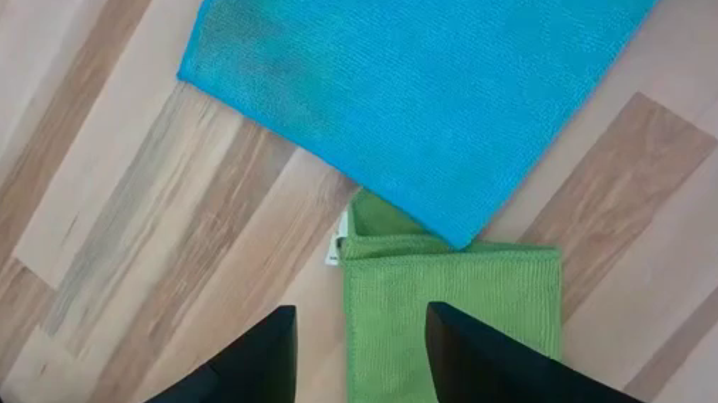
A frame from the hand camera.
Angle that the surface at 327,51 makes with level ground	2°
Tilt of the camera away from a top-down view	8°
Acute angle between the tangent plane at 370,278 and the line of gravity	82°
